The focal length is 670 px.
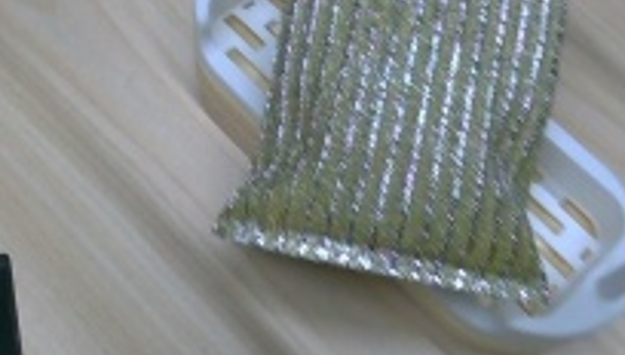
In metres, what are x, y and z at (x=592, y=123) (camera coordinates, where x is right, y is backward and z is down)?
(0.101, -0.248, -0.019)

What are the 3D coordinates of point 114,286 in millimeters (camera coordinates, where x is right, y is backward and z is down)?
(-61, -201, 34)

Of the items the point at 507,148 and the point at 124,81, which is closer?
the point at 507,148

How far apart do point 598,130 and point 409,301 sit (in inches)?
3.92

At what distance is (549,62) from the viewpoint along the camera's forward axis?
8.18 inches

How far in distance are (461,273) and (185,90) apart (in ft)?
0.38

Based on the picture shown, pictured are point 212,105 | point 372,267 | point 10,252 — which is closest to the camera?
point 372,267

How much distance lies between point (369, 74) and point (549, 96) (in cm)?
5.5

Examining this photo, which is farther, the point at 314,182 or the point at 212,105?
the point at 212,105

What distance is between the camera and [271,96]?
20.7 centimetres

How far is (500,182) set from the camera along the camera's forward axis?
7.65 inches

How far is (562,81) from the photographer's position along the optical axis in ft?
0.84

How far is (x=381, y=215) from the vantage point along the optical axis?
0.19 m

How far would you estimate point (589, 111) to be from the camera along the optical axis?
0.823 feet

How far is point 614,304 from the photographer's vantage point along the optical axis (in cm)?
19.0

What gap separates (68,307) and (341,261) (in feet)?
0.28

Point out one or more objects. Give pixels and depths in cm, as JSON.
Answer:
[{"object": "white rack", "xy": [571, 194], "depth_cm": 21.7}, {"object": "glittering sponge", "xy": [405, 99], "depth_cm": 20.1}]

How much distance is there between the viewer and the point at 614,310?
0.622 feet
